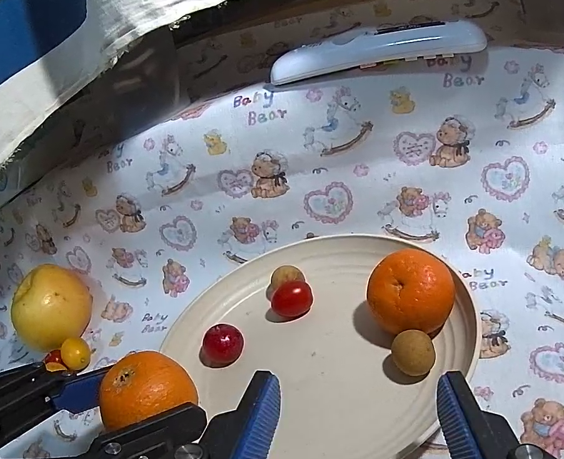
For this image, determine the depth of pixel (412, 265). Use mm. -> 198 millimeters
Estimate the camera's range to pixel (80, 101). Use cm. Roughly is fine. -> 42 centimeters
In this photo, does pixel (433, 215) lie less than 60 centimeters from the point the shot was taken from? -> yes
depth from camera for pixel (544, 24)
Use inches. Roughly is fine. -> 8 inches
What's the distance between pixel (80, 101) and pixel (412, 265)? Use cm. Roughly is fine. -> 43 centimeters
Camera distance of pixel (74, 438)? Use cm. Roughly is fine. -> 22 centimeters
